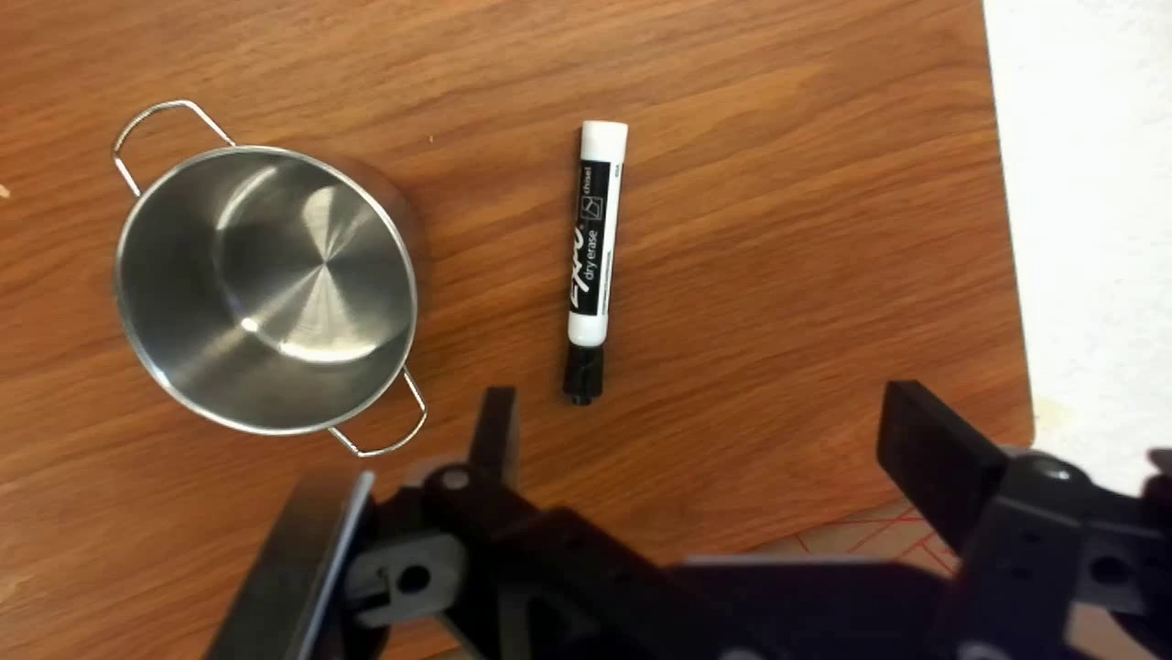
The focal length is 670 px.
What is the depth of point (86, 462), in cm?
29.5
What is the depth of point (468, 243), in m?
0.288
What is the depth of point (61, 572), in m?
0.307
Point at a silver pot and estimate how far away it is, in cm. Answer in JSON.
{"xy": [266, 293], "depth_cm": 28.5}
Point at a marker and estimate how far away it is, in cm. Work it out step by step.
Location: (595, 247)
Edges: (576, 404), (605, 121)
Apparent size = √((605 - 576)² + (404 - 121)²) = 284 px
Actual size ≈ 12.1 cm
Depth = focal length · actual size / apparent size = 670 · 12.1 / 284 = 28.5 cm
